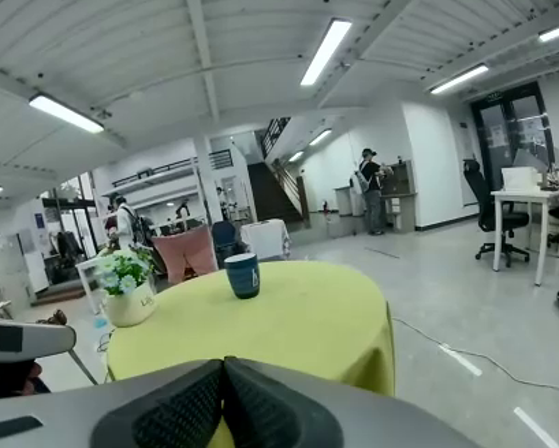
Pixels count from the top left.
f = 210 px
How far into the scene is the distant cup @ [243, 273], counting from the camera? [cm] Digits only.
45
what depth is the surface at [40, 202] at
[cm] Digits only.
383
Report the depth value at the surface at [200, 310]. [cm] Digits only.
43
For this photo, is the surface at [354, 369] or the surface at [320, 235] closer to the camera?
surface at [354, 369]
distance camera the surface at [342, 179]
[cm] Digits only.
579
